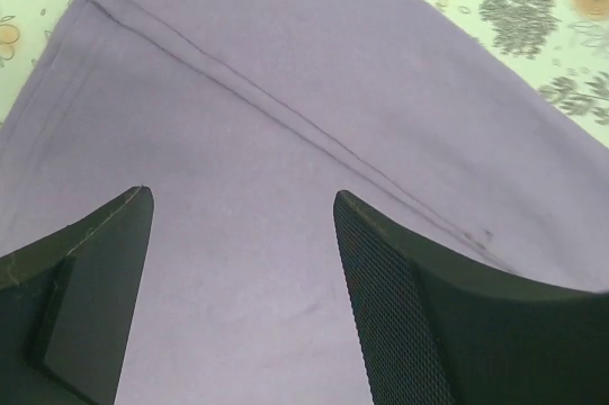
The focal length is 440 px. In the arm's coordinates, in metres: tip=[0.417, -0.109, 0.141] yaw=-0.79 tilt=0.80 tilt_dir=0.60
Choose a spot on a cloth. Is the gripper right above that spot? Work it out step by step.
Cloth: pixel (227, 60)
Spot straight below the gripper: (204, 155)
Offset right in the image ≈ 0.015 m
Offset up in the image ≈ 0.059 m
Image right, in the arm's axes = (cos(yaw), sin(yaw)) = (cos(-0.79), sin(-0.79)) = (0.704, -0.710)
Image up, in the arm's axes = (-sin(yaw), cos(yaw)) = (0.710, 0.704)
Move = offset right × image right + offset up × image up = 0.015 × (0.704, -0.710) + 0.059 × (0.710, 0.704) = (0.052, 0.031) m
Target = tip + move = (0.417, -0.109) + (0.052, 0.031) = (0.469, -0.078) m
Distance to move = √(0.052² + 0.031²) = 0.061 m
Lined up (within 0.02 m)? 0.061 ≥ 0.02, so no
